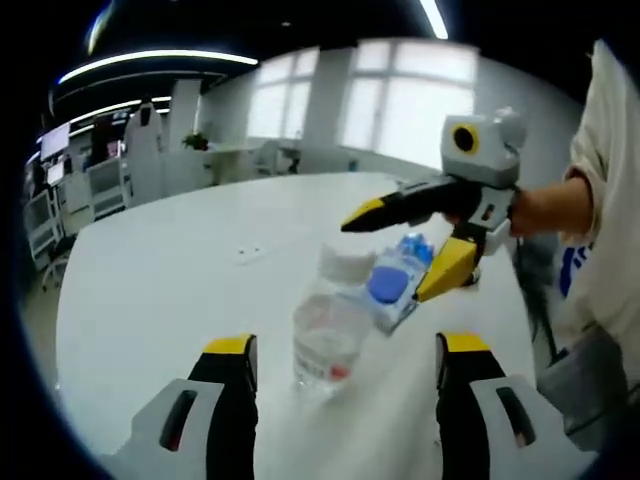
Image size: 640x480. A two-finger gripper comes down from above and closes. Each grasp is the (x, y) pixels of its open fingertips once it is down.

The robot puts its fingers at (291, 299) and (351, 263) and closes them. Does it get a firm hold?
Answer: Yes

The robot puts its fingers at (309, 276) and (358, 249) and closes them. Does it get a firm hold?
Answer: No

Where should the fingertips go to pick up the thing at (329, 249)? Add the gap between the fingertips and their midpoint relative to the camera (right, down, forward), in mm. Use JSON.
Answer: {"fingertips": [[279, 293], [389, 278]], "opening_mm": 79, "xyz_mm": [0, 25, 135]}

